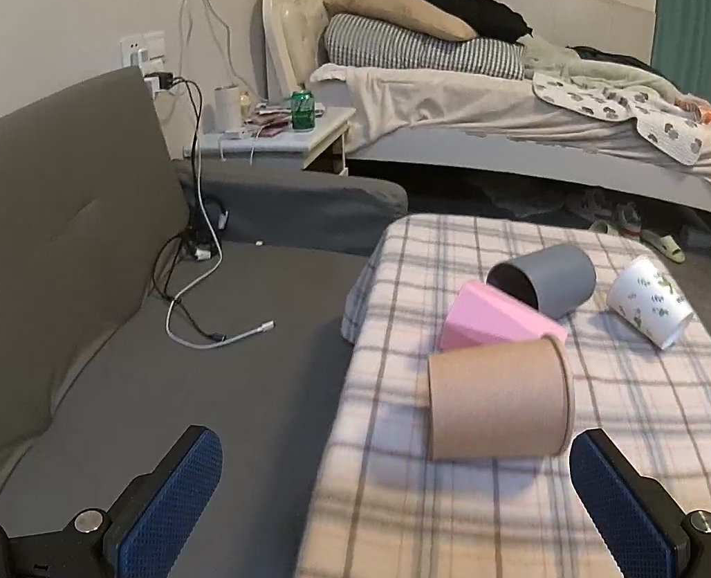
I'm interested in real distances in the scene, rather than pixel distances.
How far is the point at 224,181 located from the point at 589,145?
1260mm

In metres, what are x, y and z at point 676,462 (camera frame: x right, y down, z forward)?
(0.255, 0.138, 0.250)

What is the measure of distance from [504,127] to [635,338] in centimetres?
124.8

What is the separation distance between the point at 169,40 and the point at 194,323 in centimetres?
80.2

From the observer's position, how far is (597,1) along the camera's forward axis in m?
2.059

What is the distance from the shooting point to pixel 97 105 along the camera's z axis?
0.667 metres

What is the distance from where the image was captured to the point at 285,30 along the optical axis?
1.371 metres

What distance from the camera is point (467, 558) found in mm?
219

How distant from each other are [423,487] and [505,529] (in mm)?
64

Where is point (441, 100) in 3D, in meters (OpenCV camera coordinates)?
(0.302, -0.694, 1.435)

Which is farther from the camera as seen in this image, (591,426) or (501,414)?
(591,426)

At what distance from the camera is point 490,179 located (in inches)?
73.14

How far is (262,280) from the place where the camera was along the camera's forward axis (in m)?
0.835

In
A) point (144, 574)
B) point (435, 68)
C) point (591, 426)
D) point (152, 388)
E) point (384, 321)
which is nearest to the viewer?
point (144, 574)

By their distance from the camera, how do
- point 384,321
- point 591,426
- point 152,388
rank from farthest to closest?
1. point 152,388
2. point 384,321
3. point 591,426

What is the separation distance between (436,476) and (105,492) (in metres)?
0.463

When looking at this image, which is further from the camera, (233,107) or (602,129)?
(602,129)

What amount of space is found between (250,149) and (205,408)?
753mm

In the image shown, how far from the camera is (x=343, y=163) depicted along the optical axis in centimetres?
152.1

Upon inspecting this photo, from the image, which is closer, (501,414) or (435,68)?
(501,414)

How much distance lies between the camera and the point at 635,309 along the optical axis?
1.186 ft

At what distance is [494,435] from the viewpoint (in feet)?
0.793

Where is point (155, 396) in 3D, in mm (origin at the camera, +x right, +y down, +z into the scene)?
(-315, 163, 598)
